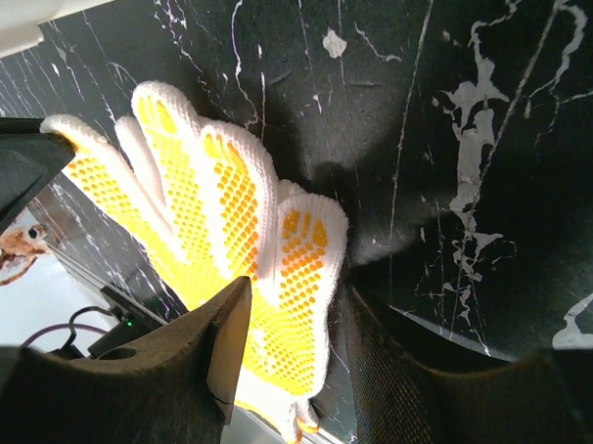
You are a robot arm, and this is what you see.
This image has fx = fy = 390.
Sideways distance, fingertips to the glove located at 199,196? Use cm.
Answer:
Left 4.0 cm
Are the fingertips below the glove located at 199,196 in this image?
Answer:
Yes
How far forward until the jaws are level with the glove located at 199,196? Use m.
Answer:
0.031 m
